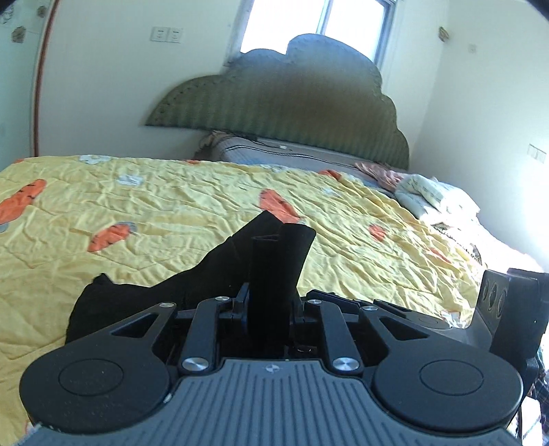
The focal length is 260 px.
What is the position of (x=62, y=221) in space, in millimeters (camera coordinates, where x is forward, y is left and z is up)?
(326, 355, 15)

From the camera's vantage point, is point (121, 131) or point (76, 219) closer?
point (76, 219)

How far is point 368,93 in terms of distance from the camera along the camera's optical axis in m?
1.555

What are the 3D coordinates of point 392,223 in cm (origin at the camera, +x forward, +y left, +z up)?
(65.6, -33.4, 1.9)

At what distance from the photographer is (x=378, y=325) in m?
0.080

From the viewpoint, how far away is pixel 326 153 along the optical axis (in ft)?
5.418

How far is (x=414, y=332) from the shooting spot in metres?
0.074

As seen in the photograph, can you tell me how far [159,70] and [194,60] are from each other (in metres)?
0.201

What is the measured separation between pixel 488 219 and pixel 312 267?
69.87 inches

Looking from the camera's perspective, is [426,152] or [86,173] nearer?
[86,173]

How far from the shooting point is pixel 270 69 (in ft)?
4.162

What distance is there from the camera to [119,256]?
1.039 ft

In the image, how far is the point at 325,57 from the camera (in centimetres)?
131.7

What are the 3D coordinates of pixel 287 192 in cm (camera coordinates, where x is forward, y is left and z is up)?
(68.9, -4.3, 10.2)

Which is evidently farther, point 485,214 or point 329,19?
point 485,214

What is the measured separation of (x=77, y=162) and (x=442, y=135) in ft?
7.906

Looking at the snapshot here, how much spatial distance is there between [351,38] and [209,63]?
1026mm

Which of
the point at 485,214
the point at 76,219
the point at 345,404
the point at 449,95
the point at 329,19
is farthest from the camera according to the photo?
the point at 449,95

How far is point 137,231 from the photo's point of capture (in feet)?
1.234

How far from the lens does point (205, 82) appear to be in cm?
119.3

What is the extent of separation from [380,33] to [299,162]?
4.615 ft

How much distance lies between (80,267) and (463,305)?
25.59 inches

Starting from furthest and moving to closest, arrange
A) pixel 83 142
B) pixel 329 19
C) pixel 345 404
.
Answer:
pixel 329 19 → pixel 83 142 → pixel 345 404
